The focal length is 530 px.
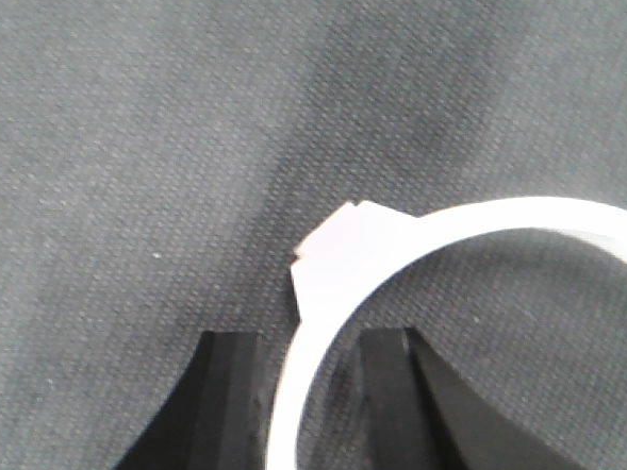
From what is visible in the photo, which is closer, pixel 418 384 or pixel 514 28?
pixel 418 384

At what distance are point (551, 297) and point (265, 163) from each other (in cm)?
8.8

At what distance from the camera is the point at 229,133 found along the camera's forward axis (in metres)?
0.150

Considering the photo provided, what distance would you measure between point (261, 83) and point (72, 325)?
0.287 feet

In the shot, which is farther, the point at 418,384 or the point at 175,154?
the point at 175,154

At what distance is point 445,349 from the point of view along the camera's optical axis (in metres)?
0.147

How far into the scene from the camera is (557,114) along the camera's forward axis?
0.148m

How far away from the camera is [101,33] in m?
0.152

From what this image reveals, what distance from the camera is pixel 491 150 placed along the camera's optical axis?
14.8cm

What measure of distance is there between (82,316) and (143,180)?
0.042 meters

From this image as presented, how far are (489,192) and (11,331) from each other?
0.461 ft

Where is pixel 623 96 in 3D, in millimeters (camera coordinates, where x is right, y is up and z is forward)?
(85, 38, 147)

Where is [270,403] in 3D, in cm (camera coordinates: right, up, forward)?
(-1.0, -3.9, 12.2)

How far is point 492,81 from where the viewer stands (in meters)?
0.148

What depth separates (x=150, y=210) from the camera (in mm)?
151

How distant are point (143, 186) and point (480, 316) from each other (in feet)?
0.334

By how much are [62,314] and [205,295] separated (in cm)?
4.1

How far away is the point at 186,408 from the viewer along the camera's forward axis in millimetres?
87

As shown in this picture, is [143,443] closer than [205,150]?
Yes

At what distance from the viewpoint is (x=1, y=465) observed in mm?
151

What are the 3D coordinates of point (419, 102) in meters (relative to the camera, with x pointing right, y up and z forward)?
(0.030, 0.037, 0.149)
